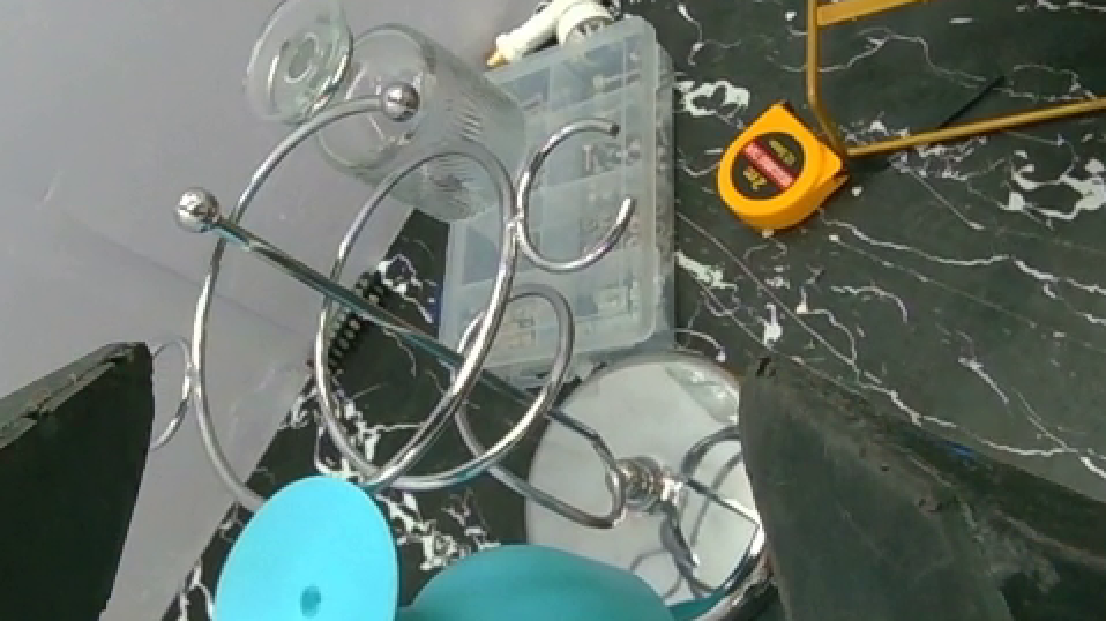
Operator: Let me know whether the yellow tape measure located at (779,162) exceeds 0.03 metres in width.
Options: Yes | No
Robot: Yes
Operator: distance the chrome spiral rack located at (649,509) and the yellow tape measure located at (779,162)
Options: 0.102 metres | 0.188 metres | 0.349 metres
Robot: 0.188 metres
